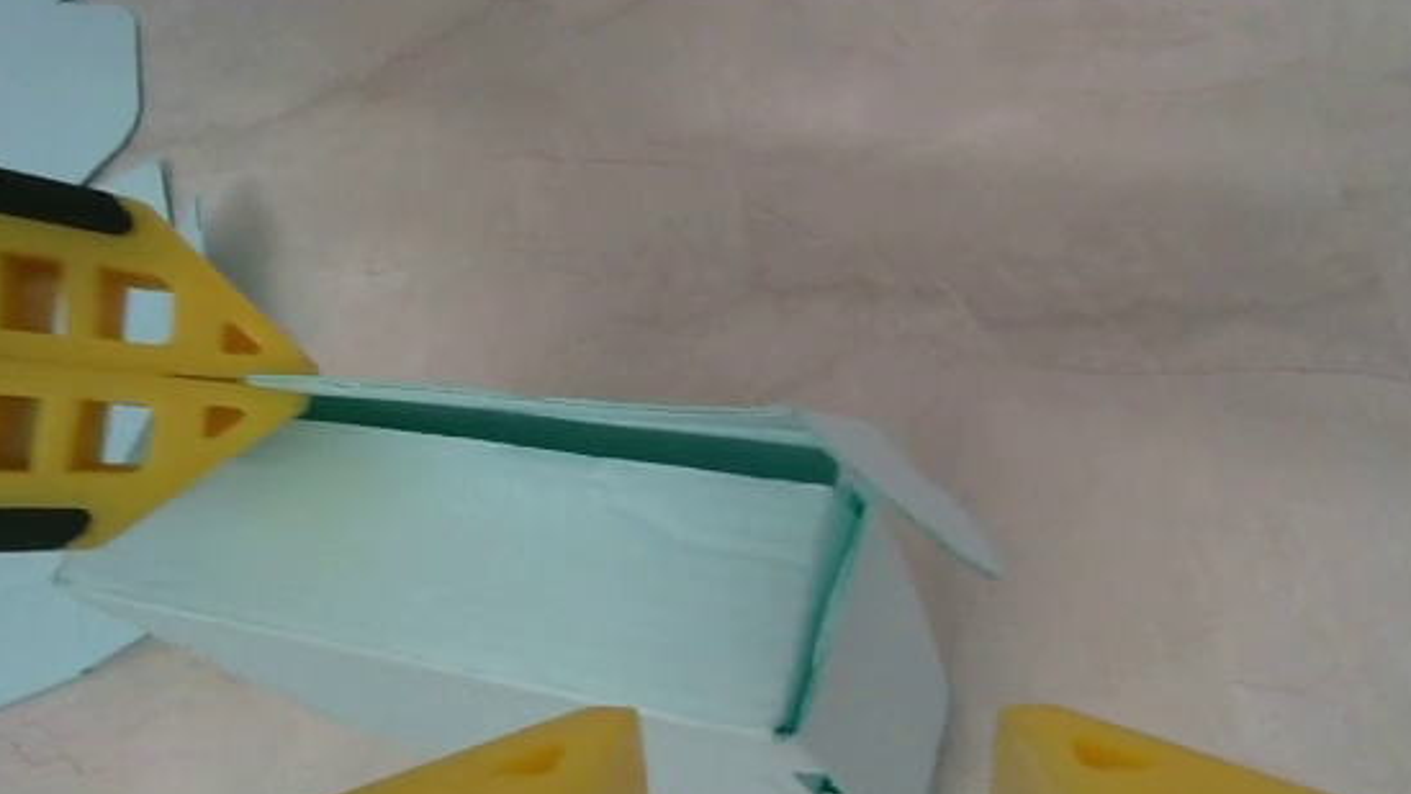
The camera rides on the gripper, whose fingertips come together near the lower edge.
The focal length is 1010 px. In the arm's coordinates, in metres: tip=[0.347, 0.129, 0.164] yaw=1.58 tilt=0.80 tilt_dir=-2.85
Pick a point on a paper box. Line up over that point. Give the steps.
Paper box: pixel (438, 566)
Spot straight below the gripper: (1000, 719)
Error right in the picture ≈ -0.077 m
Error up in the picture ≈ 0.026 m
Picture right, in the arm's axes = (cos(yaw), sin(yaw)) = (cos(1.58), sin(1.58)) = (-0.009, 1.000)
Picture up, in the arm's axes = (-sin(yaw), cos(yaw)) = (-1.000, -0.009)
Move = error right · picture right + error up · picture up = -0.077 · (-0.009, 1.000) + 0.026 · (-1.000, -0.009) = (-0.025, -0.077) m
Target = tip + move = (0.347, 0.129) + (-0.025, -0.077) = (0.322, 0.052) m
Distance to move = √((-0.025)² + (-0.077)²) = 0.081 m
Lined up already (within 0.02 m)? 0.081 ≥ 0.02, so no
